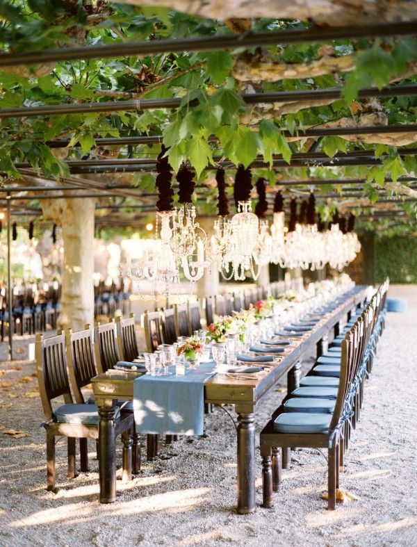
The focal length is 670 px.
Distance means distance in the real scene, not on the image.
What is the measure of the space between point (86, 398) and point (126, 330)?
166 centimetres

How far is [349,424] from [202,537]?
1.80 meters

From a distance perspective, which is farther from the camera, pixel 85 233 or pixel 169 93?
pixel 85 233

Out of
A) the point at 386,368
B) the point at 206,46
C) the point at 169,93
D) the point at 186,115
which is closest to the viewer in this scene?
the point at 206,46

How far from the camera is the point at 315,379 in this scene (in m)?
5.77

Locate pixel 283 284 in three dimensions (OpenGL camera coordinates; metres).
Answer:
(1.70, -0.25, -15.13)

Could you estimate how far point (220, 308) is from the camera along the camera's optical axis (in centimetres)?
960

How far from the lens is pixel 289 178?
941cm

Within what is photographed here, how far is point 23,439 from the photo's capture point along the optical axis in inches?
225

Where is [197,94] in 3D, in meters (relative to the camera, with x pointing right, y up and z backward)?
(-0.05, 0.81, -3.06)

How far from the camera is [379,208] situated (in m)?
14.5

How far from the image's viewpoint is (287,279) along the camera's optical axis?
56.6 ft

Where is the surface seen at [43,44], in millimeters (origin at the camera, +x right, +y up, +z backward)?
(-616, 857, -2510)

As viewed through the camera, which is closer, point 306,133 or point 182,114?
point 182,114

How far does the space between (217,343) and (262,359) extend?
17.0 inches

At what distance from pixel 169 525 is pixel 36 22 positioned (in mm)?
2804

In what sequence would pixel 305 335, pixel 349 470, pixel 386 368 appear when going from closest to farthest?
pixel 349 470, pixel 305 335, pixel 386 368

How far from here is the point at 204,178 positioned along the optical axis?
7238mm

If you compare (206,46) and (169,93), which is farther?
(169,93)

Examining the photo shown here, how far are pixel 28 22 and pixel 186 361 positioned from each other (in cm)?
292

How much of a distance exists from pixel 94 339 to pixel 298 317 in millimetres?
3607

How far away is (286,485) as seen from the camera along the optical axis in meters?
4.56

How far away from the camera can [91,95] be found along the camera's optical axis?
392 centimetres
